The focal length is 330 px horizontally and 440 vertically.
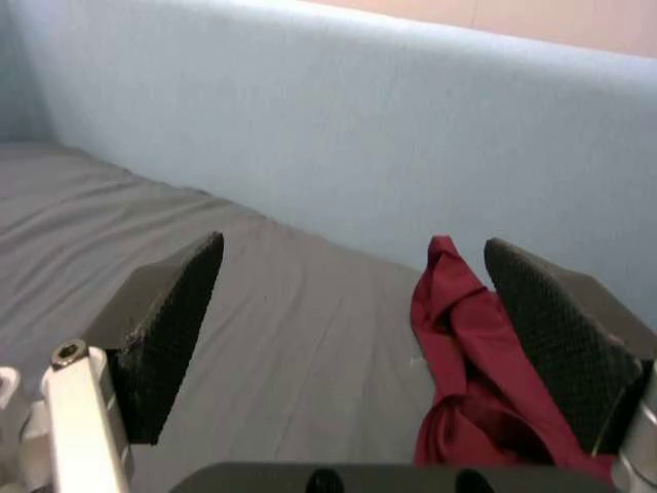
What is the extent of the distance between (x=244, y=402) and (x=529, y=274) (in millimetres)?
339

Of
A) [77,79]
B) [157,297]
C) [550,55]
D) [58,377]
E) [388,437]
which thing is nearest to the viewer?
[58,377]

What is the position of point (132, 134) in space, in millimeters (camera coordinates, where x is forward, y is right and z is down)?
(841, -491, -220)

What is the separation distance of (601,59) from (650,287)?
331 millimetres

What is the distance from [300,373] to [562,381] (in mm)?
350

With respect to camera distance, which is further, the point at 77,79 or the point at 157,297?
the point at 77,79

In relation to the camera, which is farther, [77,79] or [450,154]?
[77,79]

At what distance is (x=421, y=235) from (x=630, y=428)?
2.135ft

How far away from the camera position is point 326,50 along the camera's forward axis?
66.8 cm

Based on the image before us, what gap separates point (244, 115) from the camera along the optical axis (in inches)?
29.36

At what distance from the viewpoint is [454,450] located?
0.337m

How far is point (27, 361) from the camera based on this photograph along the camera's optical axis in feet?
1.228

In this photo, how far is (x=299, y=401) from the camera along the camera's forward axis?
0.384 metres

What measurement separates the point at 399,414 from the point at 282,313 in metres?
0.195

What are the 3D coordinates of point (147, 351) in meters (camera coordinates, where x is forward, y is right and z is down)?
(0.079, -0.043, 0.018)

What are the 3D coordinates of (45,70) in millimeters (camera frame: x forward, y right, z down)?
(864, -734, -352)

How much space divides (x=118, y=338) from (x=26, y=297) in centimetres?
49.6

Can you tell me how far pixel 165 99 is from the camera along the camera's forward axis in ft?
2.589

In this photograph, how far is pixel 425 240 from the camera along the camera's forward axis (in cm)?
70.7

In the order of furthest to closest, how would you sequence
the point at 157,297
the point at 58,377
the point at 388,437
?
the point at 388,437, the point at 157,297, the point at 58,377

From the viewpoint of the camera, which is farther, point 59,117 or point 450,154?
point 59,117

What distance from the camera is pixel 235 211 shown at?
0.732 metres

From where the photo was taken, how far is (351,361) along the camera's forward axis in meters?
0.438
